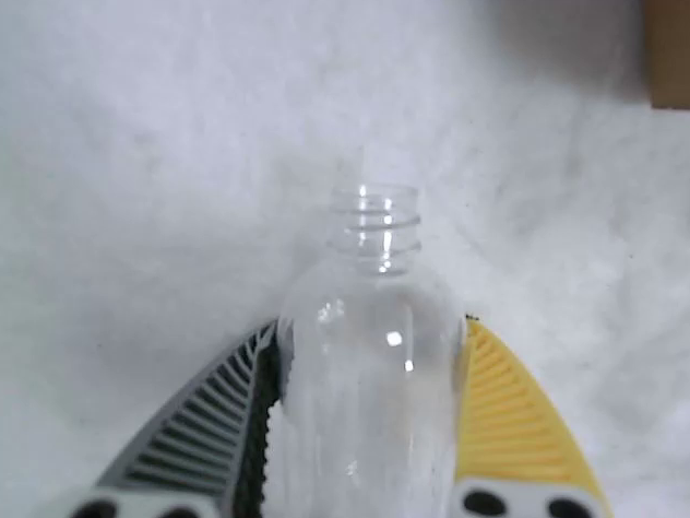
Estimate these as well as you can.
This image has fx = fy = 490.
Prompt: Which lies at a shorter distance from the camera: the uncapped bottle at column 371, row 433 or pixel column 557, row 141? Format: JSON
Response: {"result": "pixel column 557, row 141"}

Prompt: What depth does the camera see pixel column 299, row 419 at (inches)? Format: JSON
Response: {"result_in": 5.5}

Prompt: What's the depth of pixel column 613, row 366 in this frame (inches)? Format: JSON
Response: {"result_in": 5.3}

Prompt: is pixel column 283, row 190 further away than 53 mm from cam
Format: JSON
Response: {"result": true}

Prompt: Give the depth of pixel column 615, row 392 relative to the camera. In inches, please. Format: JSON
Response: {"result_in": 5.3}

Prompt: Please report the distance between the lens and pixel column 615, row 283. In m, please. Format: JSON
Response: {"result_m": 0.127}

